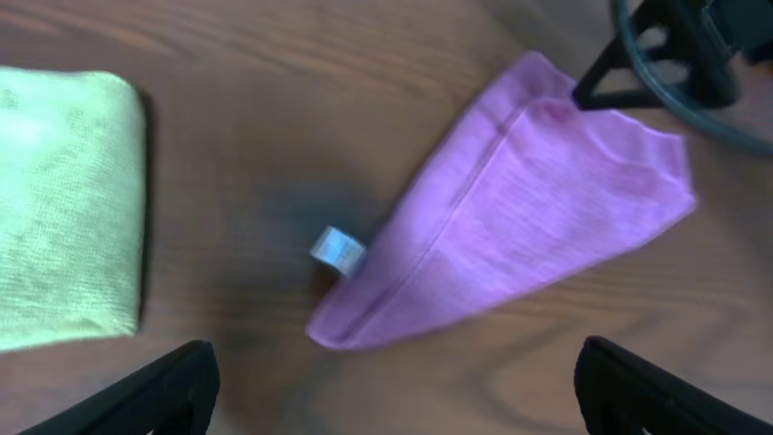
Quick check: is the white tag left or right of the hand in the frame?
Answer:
left
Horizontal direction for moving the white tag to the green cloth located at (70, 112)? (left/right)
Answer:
left
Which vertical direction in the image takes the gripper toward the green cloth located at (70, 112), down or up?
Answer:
up
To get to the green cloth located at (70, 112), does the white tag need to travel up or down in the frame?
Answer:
up
